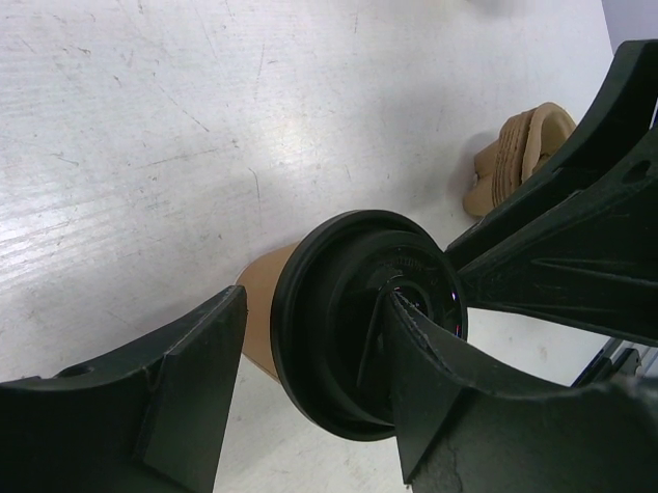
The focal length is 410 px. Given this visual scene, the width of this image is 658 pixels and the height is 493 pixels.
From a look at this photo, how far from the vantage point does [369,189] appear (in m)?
0.284

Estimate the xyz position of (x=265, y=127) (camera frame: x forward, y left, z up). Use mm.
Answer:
(241, 38, 70)

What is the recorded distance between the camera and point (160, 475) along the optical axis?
0.251ft

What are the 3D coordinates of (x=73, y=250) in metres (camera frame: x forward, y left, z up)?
(0.182, 0.116, -0.002)

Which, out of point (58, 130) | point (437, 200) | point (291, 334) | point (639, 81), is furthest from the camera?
point (437, 200)

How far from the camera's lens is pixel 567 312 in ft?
0.530

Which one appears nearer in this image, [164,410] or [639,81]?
[164,410]

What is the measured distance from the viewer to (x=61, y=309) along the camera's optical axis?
178mm

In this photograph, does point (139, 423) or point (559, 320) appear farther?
point (559, 320)

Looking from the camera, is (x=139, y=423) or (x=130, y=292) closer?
(x=139, y=423)

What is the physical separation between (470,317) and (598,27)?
446mm

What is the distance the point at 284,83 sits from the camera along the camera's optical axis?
251 millimetres

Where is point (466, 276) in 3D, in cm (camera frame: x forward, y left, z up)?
(17.0, -5.7, -1.3)

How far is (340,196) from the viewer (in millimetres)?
269

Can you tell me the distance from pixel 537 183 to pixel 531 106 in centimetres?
28.2

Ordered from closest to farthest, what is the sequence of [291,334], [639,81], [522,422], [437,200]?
[522,422], [291,334], [639,81], [437,200]

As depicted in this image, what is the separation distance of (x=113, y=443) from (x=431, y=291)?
0.120 m

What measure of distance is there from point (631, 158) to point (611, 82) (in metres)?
0.053

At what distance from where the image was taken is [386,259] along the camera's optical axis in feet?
0.475

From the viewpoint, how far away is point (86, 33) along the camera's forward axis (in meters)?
0.192

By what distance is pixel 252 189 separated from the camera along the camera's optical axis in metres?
0.234

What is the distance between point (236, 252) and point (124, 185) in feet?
0.214

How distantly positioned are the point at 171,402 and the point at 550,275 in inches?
5.66
